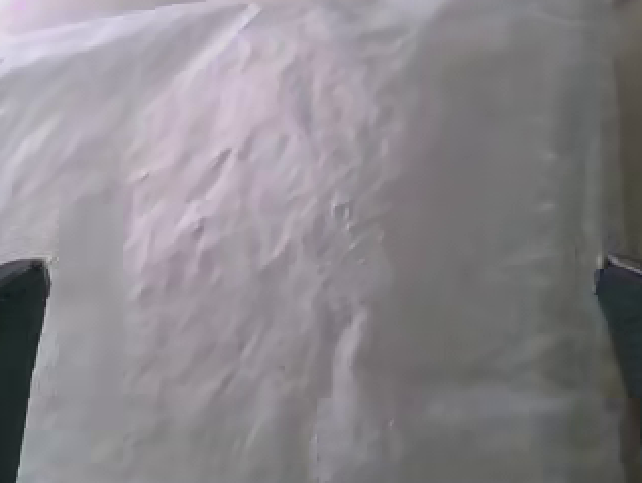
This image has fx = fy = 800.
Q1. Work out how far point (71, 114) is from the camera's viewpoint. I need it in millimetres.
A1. About 178 millimetres from the camera.

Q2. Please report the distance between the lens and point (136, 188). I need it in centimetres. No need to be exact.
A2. 16 centimetres from the camera.

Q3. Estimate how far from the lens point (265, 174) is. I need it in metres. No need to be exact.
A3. Maybe 0.15 metres.

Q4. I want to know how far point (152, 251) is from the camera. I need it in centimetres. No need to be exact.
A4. Point (152, 251) sits about 15 centimetres away.

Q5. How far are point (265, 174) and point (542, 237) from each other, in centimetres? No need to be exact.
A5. Best guess: 5 centimetres.

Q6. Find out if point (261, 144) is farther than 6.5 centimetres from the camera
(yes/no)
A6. Yes.

